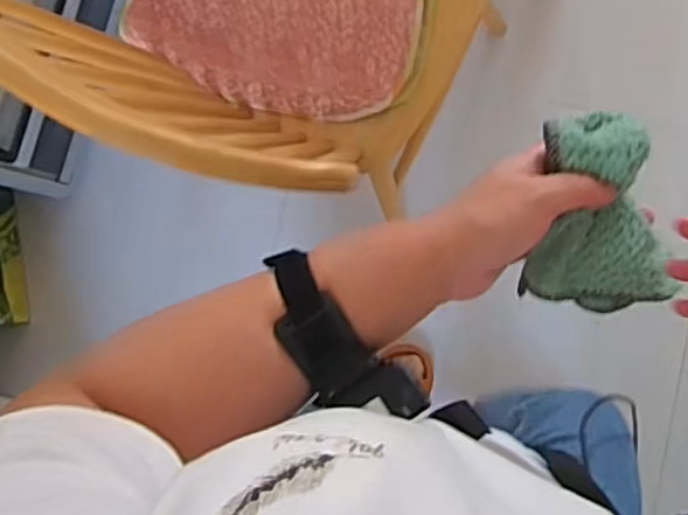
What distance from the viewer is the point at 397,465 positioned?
0.29m

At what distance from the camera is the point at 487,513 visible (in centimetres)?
30.0

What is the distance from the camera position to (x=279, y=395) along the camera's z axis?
0.38m

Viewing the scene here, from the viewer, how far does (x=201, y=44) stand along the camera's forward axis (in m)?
1.02

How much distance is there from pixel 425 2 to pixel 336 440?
2.731 ft

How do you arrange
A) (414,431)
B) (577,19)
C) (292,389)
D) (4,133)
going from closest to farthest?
(414,431), (292,389), (4,133), (577,19)

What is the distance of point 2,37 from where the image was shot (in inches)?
24.66

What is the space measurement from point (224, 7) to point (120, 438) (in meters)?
0.83

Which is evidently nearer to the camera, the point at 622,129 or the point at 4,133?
the point at 622,129

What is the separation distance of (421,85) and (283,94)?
0.19m

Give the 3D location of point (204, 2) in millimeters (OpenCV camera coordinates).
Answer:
(-192, -356, 1026)

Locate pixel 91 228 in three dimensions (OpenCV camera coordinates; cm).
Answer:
(-50.5, -6.2, 153.3)

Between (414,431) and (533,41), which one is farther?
(533,41)

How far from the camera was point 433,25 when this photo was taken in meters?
1.00

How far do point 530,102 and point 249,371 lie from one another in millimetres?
1229

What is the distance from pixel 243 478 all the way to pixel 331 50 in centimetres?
83.5

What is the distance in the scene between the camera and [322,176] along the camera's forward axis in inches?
22.82

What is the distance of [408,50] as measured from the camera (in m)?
0.99

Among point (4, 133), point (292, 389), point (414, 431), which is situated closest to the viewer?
point (414, 431)

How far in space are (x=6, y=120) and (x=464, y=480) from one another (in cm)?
109.9

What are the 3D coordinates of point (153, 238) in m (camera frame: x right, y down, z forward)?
(-0.407, -0.043, 1.628)

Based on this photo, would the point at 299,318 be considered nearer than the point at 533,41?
Yes

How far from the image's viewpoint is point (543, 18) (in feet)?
4.65
